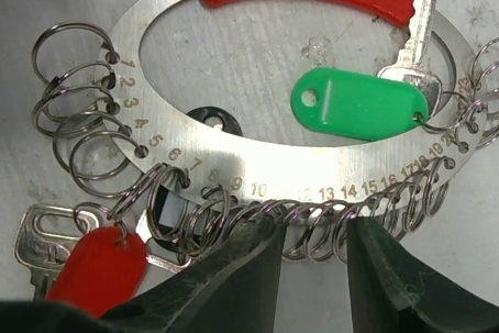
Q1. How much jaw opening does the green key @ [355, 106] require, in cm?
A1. It's about 2 cm across.

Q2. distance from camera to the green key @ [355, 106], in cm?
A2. The camera is 16 cm from the green key @ [355, 106].

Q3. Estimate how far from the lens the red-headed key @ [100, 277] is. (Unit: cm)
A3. The depth is 15 cm.

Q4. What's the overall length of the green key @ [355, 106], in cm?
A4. Probably 5 cm.

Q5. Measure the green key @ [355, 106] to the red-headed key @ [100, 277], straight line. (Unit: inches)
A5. It comes to 4 in.

